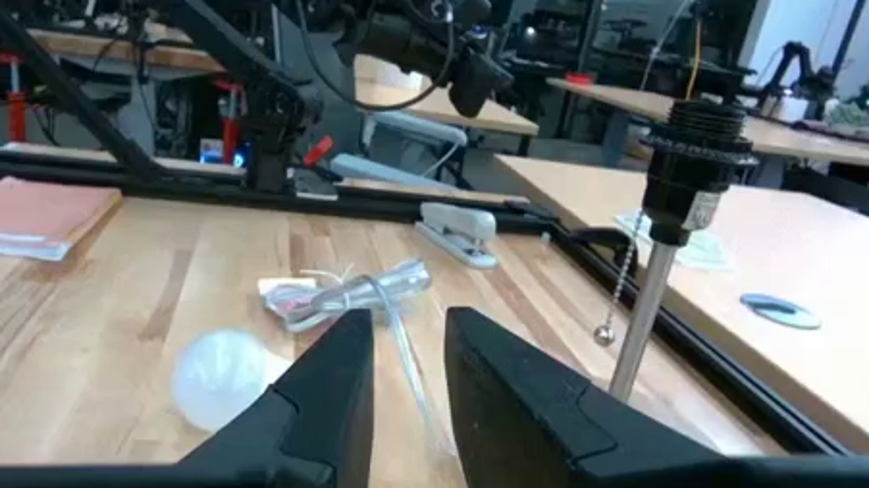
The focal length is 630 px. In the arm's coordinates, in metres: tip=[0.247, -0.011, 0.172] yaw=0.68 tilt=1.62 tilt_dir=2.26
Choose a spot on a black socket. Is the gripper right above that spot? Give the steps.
Black socket: at (702, 147)
Where the gripper would land: below the image
Offset right in the image ≈ 0.141 m
Offset up in the image ≈ 0.183 m
Image right, in the arm's axes = (cos(yaw), sin(yaw)) = (cos(0.68), sin(0.68)) = (0.778, 0.629)
Image up, in the arm's axes = (-sin(yaw), cos(yaw)) = (-0.629, 0.778)
Move = offset right × image right + offset up × image up = 0.141 × (0.778, 0.629) + 0.183 × (-0.629, 0.778) = (-0.005, 0.231) m
Goal = tip + move = (0.247, -0.011) + (-0.005, 0.231) = (0.242, 0.220) m
Length of the move = √((-0.005)² + 0.231²) = 0.231 m
Lined up (within 0.02 m)? 0.231 ≥ 0.02, so no
